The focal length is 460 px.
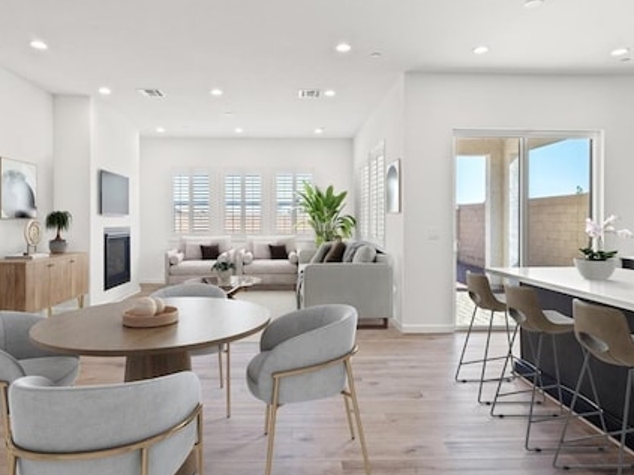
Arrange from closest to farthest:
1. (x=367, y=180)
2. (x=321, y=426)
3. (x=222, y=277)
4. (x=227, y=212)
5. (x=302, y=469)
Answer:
(x=302, y=469) < (x=321, y=426) < (x=222, y=277) < (x=367, y=180) < (x=227, y=212)

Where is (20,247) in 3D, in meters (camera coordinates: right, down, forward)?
(-3.40, 0.12, 5.21)

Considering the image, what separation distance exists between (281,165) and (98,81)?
14.2 ft

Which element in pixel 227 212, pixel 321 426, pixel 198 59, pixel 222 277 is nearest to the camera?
pixel 321 426

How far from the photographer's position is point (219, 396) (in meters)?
3.29

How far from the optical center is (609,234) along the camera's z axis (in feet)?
16.9

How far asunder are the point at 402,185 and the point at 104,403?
4.28 metres

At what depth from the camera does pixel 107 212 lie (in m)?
6.38

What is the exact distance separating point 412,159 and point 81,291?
14.0ft

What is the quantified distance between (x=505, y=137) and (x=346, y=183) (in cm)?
429

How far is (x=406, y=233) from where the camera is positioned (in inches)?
199

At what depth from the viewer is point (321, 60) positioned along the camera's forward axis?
4564 mm

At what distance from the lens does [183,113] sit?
22.4ft

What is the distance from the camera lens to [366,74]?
198 inches

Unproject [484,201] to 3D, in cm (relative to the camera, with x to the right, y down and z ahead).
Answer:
(194, -42, 541)

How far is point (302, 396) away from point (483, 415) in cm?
150

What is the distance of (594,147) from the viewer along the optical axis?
5281 millimetres

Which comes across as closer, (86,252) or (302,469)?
(302,469)

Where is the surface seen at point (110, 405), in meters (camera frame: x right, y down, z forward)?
(-0.58, 0.46, 1.29)

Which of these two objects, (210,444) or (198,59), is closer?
(210,444)

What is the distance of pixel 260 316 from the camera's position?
2.28 metres

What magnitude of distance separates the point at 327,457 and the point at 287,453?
0.72ft
